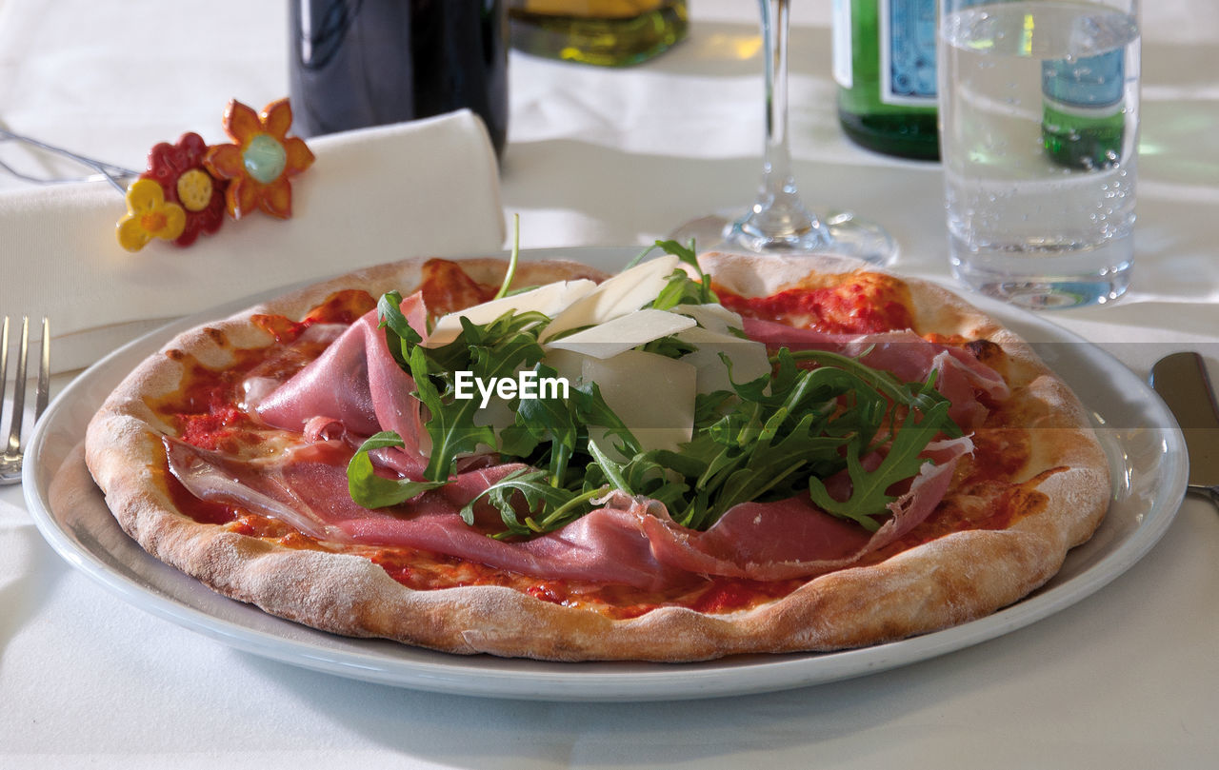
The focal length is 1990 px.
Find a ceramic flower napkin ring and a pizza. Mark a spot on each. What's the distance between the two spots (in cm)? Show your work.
Ceramic flower napkin ring: at (214, 179), depth: about 72.5 cm
Pizza: at (605, 456), depth: about 53.6 cm
Offset across the image: about 17.1 cm
Depth offset = 72.5 - 53.6 = 18.9 cm
Straight-line distance = sqrt(offset across the image^2 + depth offset^2) = sqrt(17.1^2 + 18.9^2) = 25.5 cm
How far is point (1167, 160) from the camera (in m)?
0.88
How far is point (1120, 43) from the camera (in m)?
0.69
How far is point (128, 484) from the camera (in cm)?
54.6
